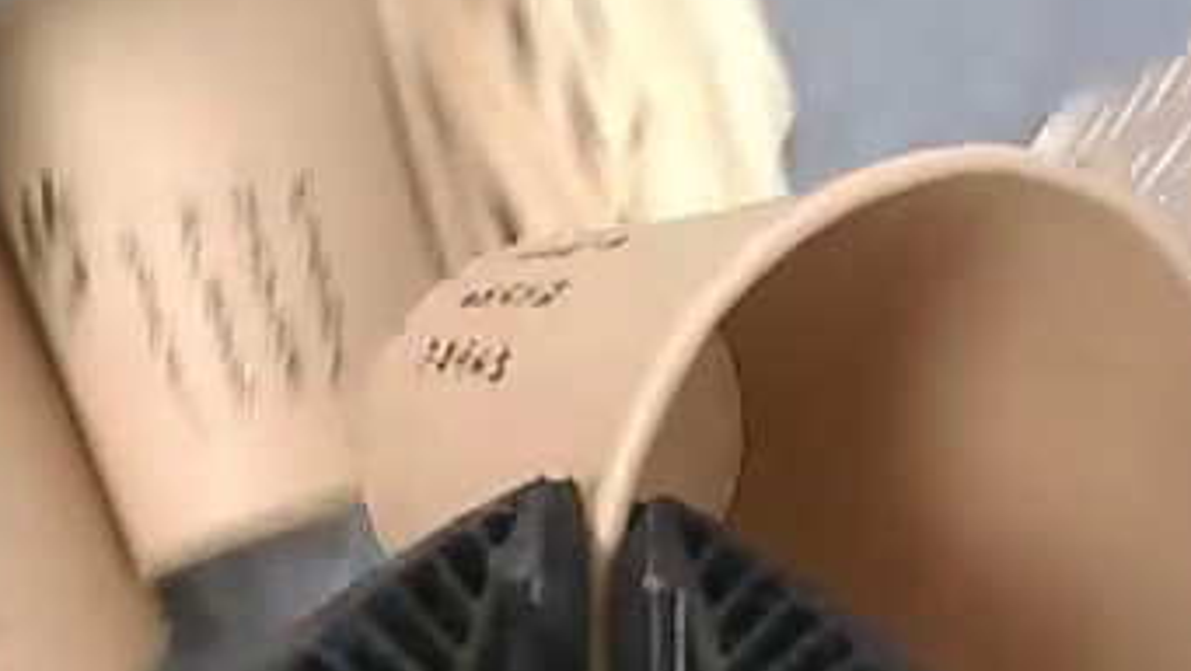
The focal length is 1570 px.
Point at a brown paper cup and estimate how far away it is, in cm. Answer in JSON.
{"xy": [176, 85], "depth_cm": 24.1}
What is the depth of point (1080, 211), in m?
0.157
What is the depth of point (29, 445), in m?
0.247
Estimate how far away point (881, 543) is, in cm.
20.9
